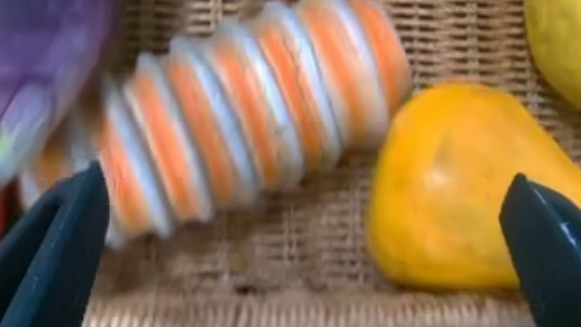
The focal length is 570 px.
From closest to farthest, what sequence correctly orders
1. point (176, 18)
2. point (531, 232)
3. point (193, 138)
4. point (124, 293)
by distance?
point (531, 232)
point (193, 138)
point (124, 293)
point (176, 18)

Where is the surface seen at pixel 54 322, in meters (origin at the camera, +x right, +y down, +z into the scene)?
(-0.041, 0.028, 0.095)

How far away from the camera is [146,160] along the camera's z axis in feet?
0.605

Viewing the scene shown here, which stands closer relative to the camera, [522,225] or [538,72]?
[522,225]

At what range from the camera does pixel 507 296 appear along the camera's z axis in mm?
183

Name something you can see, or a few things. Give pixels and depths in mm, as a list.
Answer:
- eggplant [40, 39]: 156 mm

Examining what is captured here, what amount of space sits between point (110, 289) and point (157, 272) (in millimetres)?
19

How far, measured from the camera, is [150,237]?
0.222 meters

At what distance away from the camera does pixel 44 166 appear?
0.178m

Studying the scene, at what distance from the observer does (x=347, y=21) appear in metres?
0.209

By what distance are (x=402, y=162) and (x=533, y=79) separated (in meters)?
0.110

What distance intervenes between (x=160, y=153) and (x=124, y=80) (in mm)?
28

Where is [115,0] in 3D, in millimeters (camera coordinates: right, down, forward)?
(-56, -51, 181)

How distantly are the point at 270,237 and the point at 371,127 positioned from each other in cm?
6.1

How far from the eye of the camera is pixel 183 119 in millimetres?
189

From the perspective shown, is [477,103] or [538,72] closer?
[477,103]

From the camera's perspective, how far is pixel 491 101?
202mm

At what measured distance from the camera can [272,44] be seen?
20.2cm
